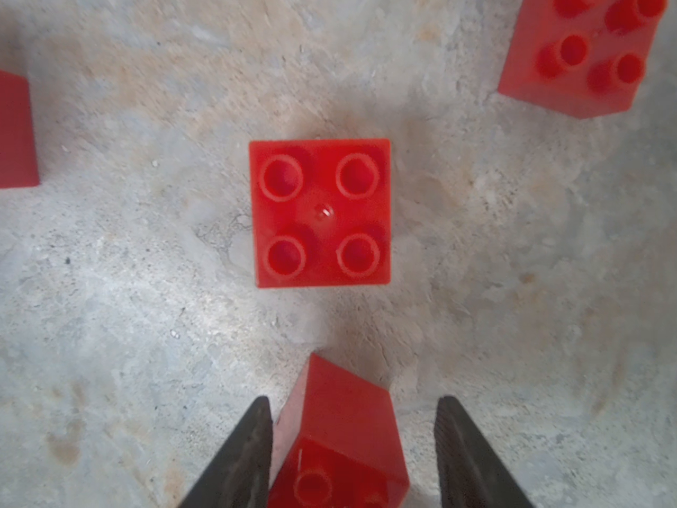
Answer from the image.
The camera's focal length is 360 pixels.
1. The gripper should point straight at the small red lego brick at [318, 182]. How far must it move in each in-plane direction in cm? Format: JSON Use signs: + is right and down.
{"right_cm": -0.9, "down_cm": -5.7}
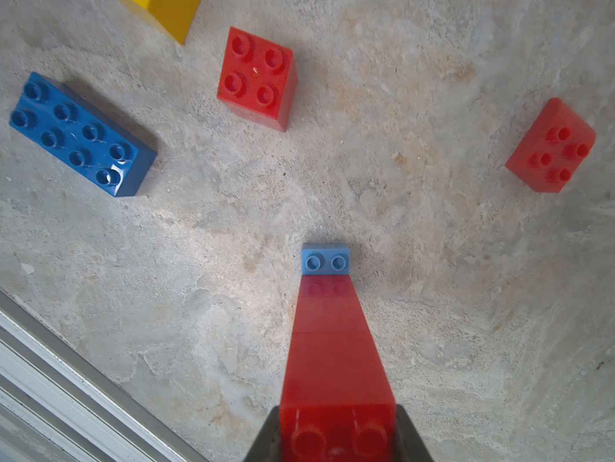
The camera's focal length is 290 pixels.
2. The gripper should point straight at the dark blue brick at [72, 129]. How far must it move in each in-plane direction in cm? Format: JSON Count right and down as positive.
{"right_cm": -14.3, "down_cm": -7.4}
